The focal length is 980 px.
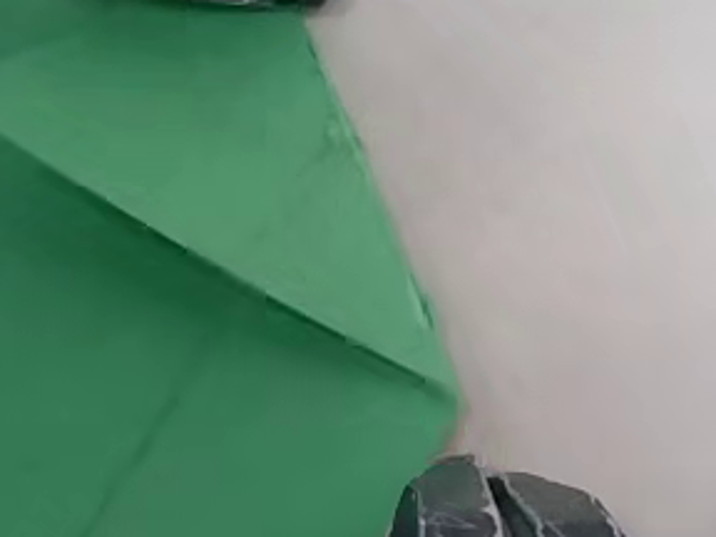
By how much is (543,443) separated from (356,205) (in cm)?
3.8

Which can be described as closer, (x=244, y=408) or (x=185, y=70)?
(x=244, y=408)

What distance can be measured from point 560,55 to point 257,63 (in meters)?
0.044

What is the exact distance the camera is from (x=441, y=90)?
14.4 centimetres

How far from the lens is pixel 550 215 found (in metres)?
0.130

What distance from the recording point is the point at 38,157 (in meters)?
0.128

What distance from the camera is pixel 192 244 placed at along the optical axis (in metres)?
0.121

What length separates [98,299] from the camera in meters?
0.121

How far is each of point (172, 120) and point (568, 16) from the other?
0.204 feet

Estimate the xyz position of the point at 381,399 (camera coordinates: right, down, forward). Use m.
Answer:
(0.003, 0.015, 0.109)

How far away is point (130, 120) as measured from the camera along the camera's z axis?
5.21 inches

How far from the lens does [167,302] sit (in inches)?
4.69

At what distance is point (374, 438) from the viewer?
0.106m

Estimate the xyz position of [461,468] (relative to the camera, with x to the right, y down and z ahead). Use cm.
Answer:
(1.0, 1.9, 9.1)

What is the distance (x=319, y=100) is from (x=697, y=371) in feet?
0.210

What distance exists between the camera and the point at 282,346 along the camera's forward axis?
11.4 cm

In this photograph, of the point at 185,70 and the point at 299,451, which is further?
the point at 185,70

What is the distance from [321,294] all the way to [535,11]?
0.208ft

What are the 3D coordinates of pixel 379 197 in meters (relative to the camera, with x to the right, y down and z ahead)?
(0.003, -0.009, 0.126)

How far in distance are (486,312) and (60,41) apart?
0.233 ft

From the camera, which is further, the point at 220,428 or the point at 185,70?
the point at 185,70
